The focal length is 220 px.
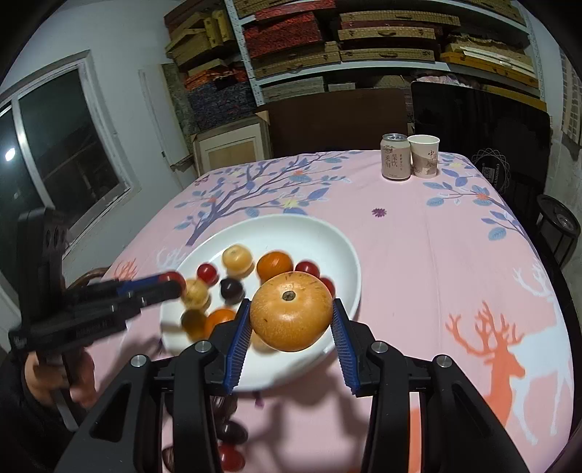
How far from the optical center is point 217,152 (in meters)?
1.44

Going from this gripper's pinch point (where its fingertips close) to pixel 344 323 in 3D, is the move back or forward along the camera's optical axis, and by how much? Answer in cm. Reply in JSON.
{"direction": "back", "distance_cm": 3.2}

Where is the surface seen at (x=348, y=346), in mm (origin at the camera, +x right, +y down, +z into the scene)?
(22, 40, 83)

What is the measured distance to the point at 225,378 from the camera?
6.6cm

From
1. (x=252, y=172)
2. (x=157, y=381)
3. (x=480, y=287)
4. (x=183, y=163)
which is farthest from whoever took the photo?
(x=183, y=163)

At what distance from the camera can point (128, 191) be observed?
3.853 feet

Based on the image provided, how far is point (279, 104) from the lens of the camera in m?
1.17

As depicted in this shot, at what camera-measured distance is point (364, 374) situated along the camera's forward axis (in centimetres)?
6.7

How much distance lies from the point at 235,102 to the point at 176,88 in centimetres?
53.1

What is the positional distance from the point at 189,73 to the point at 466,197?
1.92 metres

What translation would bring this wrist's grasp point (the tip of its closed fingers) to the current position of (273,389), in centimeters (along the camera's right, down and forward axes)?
(-2.0, 10.3, 6.0)

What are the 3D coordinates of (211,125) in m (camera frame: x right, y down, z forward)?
(-0.633, -0.959, 1.478)

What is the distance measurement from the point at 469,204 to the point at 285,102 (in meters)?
1.22

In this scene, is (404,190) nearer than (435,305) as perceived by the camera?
No

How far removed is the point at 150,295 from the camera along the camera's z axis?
155 mm

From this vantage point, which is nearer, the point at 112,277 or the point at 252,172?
the point at 112,277

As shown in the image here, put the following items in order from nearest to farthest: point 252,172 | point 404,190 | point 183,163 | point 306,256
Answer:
1. point 306,256
2. point 404,190
3. point 252,172
4. point 183,163

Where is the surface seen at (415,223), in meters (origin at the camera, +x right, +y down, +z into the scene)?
(0.194, -0.038, 0.315)

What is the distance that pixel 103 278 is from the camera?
40.3 centimetres

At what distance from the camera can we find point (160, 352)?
242 mm

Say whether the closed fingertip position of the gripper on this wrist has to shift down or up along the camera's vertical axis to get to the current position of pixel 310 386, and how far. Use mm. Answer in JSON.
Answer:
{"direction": "down", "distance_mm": 95}

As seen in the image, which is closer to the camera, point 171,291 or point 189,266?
point 171,291

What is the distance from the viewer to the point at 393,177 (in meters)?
0.42

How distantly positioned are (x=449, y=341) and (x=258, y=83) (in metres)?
1.54

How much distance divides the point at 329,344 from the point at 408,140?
0.42m

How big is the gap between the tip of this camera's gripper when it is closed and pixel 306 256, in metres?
0.18

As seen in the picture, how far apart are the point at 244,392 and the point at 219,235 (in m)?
0.24
